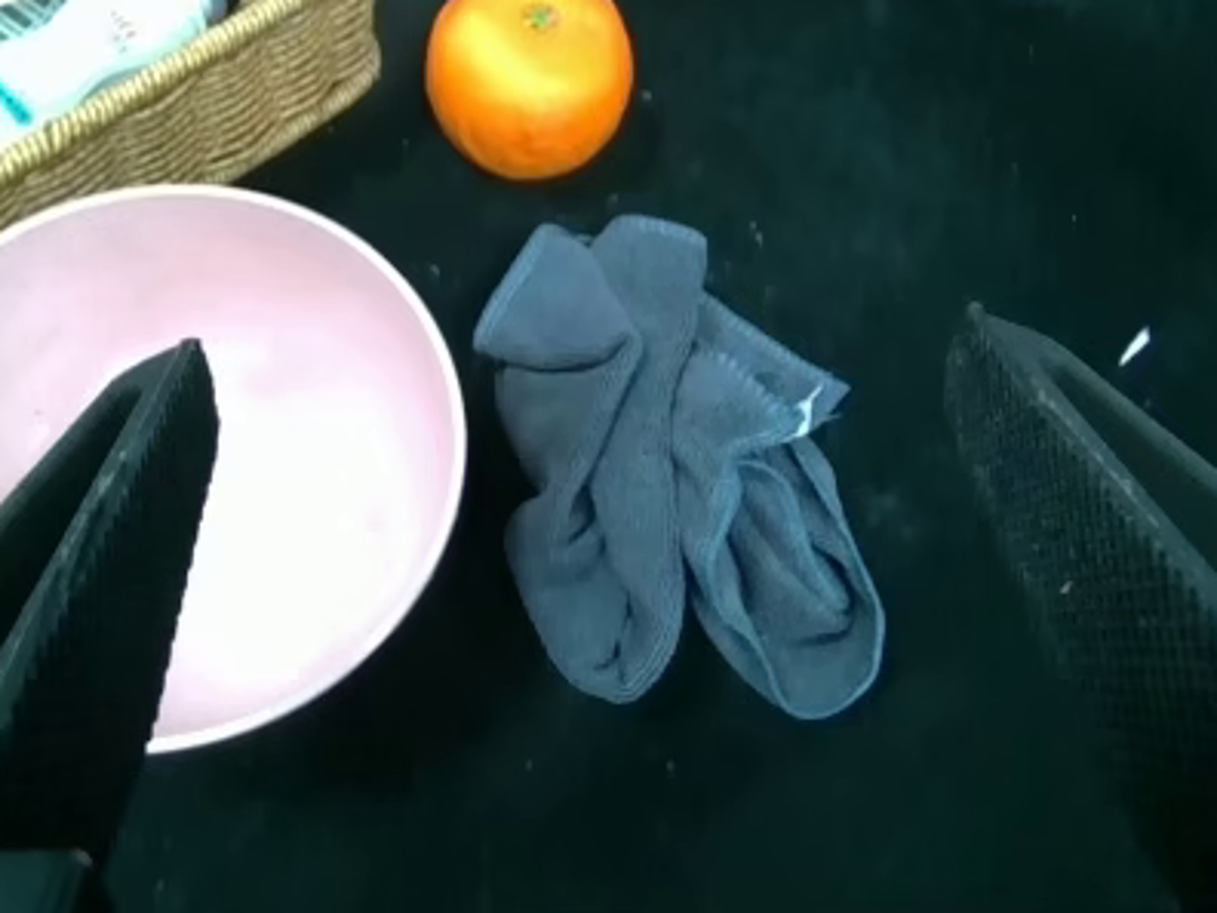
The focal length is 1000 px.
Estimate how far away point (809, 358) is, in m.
0.347
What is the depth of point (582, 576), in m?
0.272
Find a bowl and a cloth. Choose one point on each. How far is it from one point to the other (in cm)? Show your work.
Bowl: at (290, 459), depth ≈ 30.4 cm
Cloth: at (689, 508), depth ≈ 26.4 cm
Gap in the image plane ≈ 11.5 cm
Depth gap = 30.4 − 26.4 = 4.0 cm
Total distance = √(gap in the image plane² + depth gap²) = √(11.5² + 4.0²) = 12.2 cm
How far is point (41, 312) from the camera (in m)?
0.275
